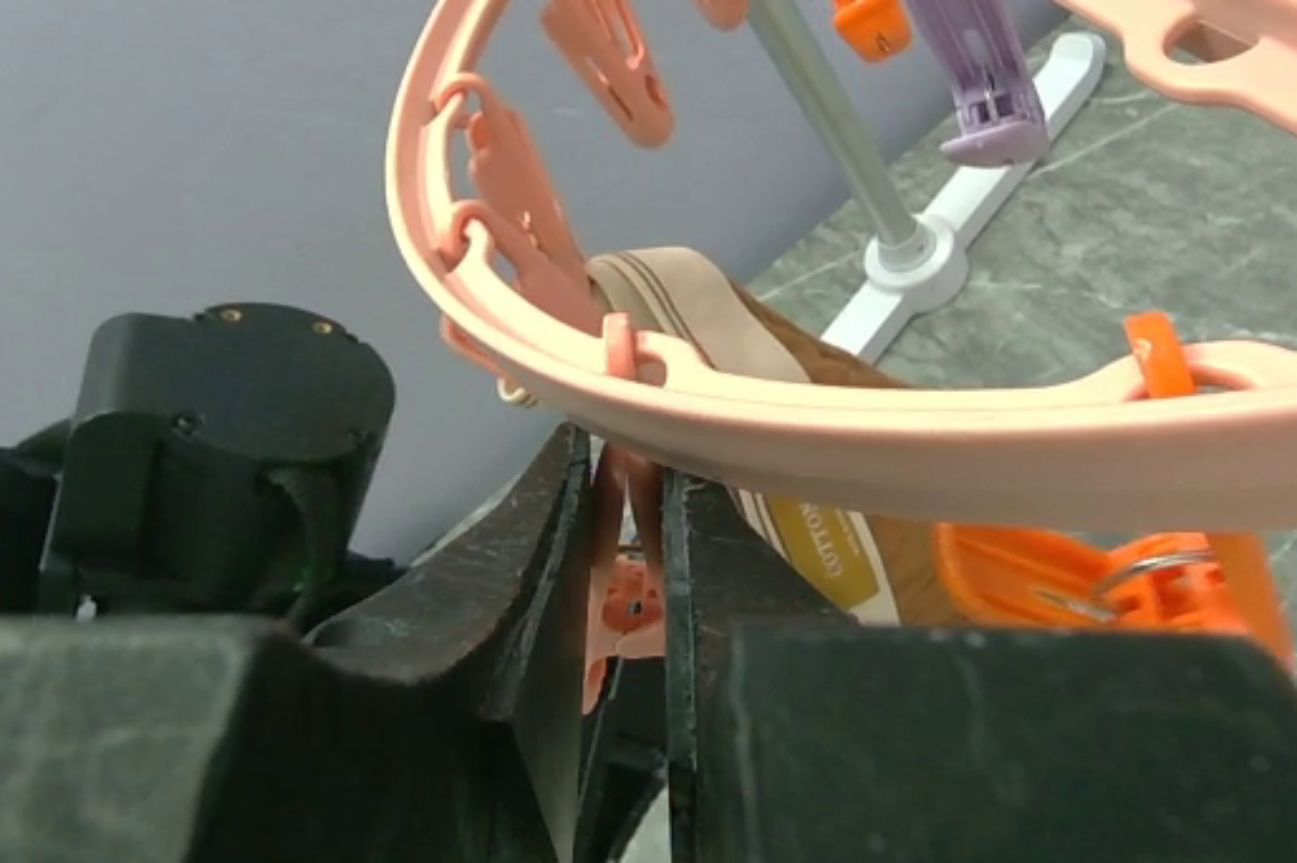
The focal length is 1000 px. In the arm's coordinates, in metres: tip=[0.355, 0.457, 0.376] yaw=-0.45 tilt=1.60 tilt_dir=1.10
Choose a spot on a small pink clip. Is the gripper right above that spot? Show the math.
Small pink clip: pixel (629, 574)
Spot straight below the gripper: (632, 451)
Gap right in the picture ≈ -0.006 m
Gap up in the picture ≈ -0.014 m
Picture right, in the arm's axes = (cos(yaw), sin(yaw)) = (cos(-0.45), sin(-0.45)) = (0.900, -0.435)
Picture up, in the arm's axes = (-sin(yaw), cos(yaw)) = (0.435, 0.900)
Move = gap right · picture right + gap up · picture up = -0.006 · (0.900, -0.435) + (-0.014) · (0.435, 0.900) = (-0.011, -0.010) m
New position = tip + move = (0.355, 0.457) + (-0.011, -0.010) = (0.344, 0.447) m
Distance to move = √((-0.011)² + (-0.010)²) = 0.015 m
Lined up (within 0.02 m)? 0.015 < 0.02, so yes
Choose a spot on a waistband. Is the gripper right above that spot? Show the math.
Waistband: pixel (712, 296)
Spot straight below the gripper: (632, 451)
Gap right in the picture ≈ 0.000 m
Gap up in the picture ≈ 0.057 m
Picture right, in the arm's axes = (cos(yaw), sin(yaw)) = (cos(-0.45), sin(-0.45)) = (0.900, -0.435)
Picture up, in the arm's axes = (-sin(yaw), cos(yaw)) = (0.435, 0.900)
Move = gap right · picture right + gap up · picture up = 0.000 · (0.900, -0.435) + 0.057 · (0.435, 0.900) = (0.025, 0.051) m
New position = tip + move = (0.355, 0.457) + (0.025, 0.051) = (0.380, 0.508) m
Distance to move = √(0.025² + 0.051²) = 0.057 m
Lined up (within 0.02 m)? 0.057 ≥ 0.02, so no
